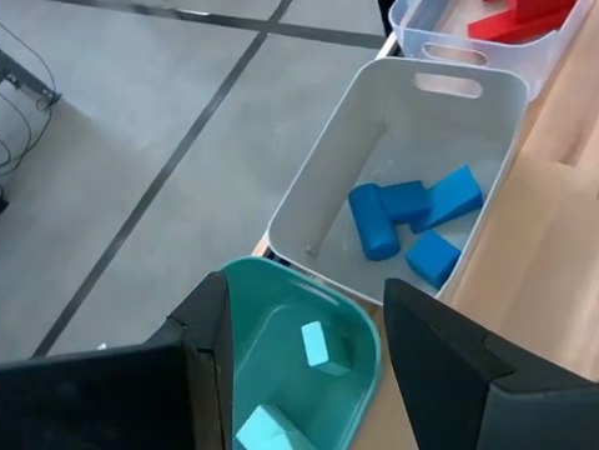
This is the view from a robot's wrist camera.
What distance is the teal bin at (x=275, y=338) from the camera at (cm)? Digits only. Answer: 36.0
is point (x=422, y=305) behind point (x=64, y=73) depth-wise
Yes or no? Answer: no
The teal bin at (x=275, y=338) and point (x=544, y=370): distance (cm)? Digits only. Answer: 31.4
For this image, determine the depth of point (x=347, y=215). Give it in cm. Digits only. Answer: 38.4
Camera-to-point (x=419, y=71) range (cm)? Digits only. Answer: 33.6
